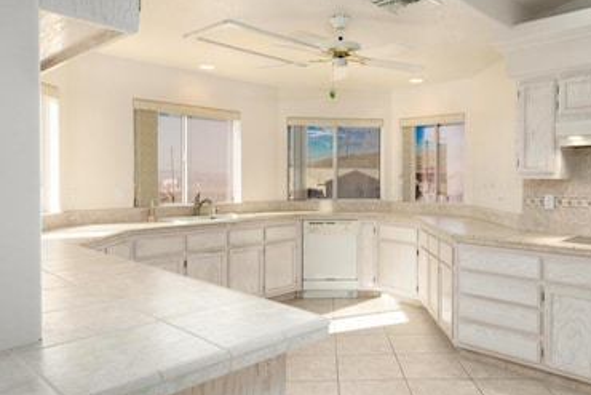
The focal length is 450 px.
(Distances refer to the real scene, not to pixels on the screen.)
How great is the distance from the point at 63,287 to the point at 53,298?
0.50 ft

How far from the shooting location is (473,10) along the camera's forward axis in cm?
279

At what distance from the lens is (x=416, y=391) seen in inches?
114

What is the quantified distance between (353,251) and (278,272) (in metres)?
0.87

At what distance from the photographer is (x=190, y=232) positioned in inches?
167

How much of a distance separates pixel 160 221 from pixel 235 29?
6.76 ft

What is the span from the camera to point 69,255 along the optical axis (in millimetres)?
2411

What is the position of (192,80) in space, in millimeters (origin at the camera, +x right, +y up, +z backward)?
(-1068, 1255, -4891)

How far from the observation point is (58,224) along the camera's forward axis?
12.8 ft

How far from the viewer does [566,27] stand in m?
2.88

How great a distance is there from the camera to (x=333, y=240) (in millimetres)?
5064

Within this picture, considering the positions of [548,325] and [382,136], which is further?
[382,136]

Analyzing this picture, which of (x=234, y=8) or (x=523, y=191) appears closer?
(x=234, y=8)

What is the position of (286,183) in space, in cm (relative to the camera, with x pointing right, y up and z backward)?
(-8, 19, -571)

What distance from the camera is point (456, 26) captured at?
122 inches

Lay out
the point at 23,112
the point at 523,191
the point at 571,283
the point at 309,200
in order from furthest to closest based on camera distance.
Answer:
the point at 309,200 > the point at 523,191 > the point at 571,283 > the point at 23,112

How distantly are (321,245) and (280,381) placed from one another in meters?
3.76

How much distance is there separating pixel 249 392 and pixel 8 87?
0.98 metres

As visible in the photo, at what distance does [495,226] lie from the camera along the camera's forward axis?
12.7ft

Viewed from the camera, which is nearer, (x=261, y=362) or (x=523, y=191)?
(x=261, y=362)

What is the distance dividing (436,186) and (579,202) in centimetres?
199

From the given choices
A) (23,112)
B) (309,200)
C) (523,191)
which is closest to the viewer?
(23,112)

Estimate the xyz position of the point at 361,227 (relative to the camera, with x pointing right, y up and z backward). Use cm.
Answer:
(78, -34, -507)
